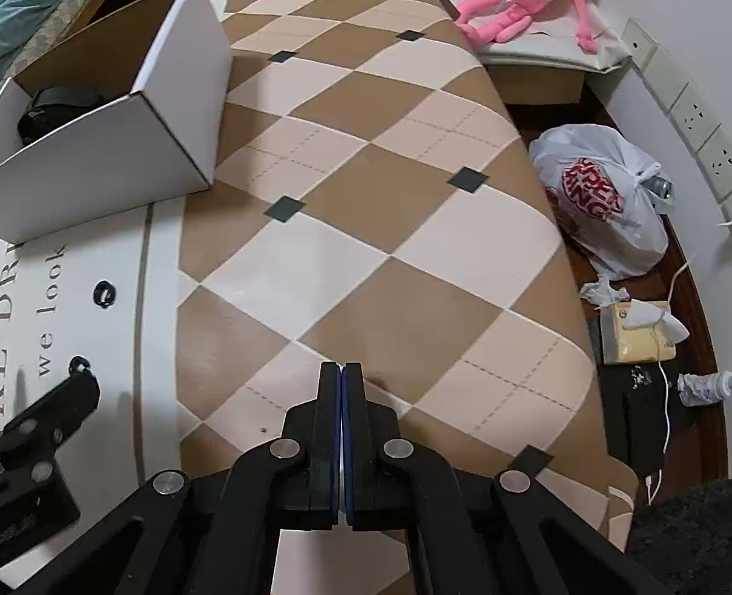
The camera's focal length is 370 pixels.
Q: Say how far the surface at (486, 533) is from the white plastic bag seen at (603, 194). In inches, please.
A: 20.8 inches
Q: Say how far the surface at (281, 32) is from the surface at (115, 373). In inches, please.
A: 9.5 inches
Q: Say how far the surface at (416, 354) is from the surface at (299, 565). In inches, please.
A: 3.8 inches
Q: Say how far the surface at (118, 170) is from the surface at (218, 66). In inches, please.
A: 3.6 inches
